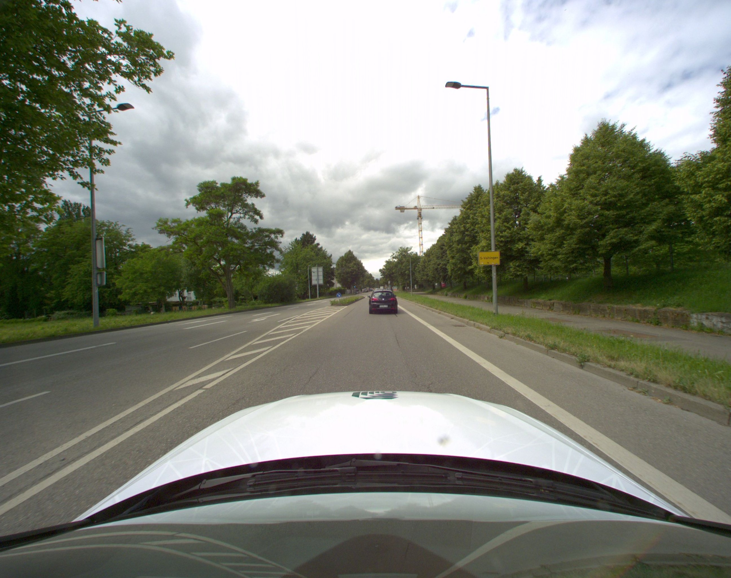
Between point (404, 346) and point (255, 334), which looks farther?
point (255, 334)

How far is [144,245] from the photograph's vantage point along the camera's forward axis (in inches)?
2656

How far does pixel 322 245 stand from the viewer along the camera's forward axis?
6772cm

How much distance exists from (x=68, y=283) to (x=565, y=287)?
81843 mm

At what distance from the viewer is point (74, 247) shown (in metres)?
62.9

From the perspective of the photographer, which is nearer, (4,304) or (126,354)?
(126,354)

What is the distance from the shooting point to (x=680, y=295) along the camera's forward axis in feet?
38.2

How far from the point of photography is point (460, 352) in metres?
6.21

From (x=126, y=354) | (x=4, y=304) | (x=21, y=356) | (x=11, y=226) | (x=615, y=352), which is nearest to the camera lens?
(x=615, y=352)

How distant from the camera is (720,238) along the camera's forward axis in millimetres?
7646

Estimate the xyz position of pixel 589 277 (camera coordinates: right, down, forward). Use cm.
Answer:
(1532, -69, 1910)

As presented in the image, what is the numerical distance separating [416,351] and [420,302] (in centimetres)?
1746

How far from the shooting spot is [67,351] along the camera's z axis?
772 cm

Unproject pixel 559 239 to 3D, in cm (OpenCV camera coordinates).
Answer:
(1059, -266, 1532)

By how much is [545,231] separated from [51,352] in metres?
21.7

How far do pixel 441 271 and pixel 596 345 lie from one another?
36.9 m

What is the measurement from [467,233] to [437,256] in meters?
11.4

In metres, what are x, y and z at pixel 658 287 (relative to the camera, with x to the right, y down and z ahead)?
(13.74, 0.02, 13.04)

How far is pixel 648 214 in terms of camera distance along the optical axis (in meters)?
12.5

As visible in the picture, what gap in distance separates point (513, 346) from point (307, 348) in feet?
16.7

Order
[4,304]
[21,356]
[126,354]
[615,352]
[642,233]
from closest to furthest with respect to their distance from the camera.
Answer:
[615,352], [126,354], [21,356], [642,233], [4,304]

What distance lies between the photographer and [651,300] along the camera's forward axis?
40.3ft

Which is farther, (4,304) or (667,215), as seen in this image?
(4,304)
